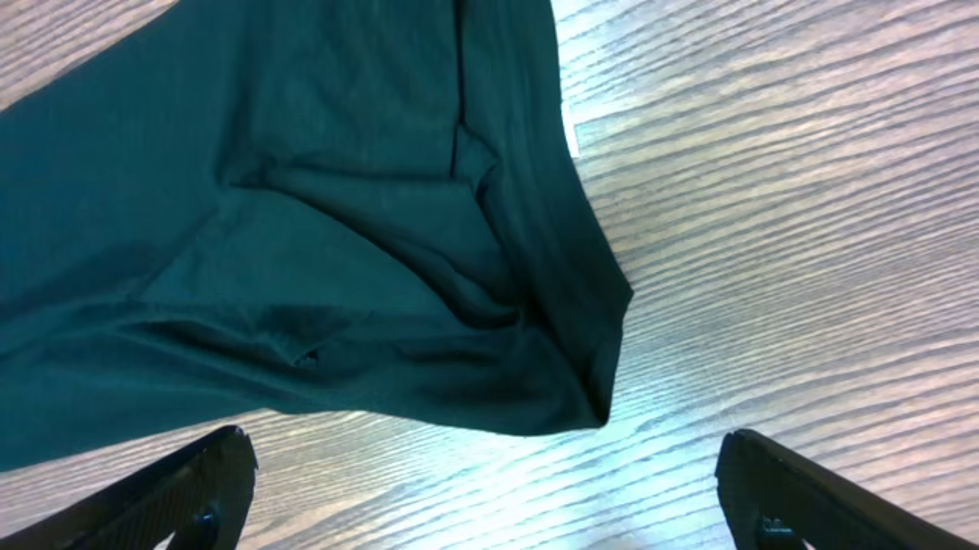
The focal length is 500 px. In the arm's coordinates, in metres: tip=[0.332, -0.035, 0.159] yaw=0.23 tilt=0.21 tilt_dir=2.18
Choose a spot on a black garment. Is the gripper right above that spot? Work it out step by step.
Black garment: pixel (303, 242)
Going straight down, the gripper lands at: (511, 268)
Gap right in the image ≈ -0.109 m
Gap up in the image ≈ 0.011 m
Image right, in the arm's axes = (cos(yaw), sin(yaw)) = (cos(0.23), sin(0.23)) = (0.974, 0.228)
Image up, in the arm's axes = (-sin(yaw), cos(yaw)) = (-0.228, 0.974)
Move = gap right × image right + gap up × image up = -0.109 × (0.974, 0.228) + 0.011 × (-0.228, 0.974) = (-0.109, -0.014) m
Goal = tip + move = (0.332, -0.035) + (-0.109, -0.014) = (0.223, -0.049) m
Length of the move = √((-0.109)² + (-0.014)²) = 0.110 m
Lined up (within 0.02 m)? 0.110 ≥ 0.02, so no
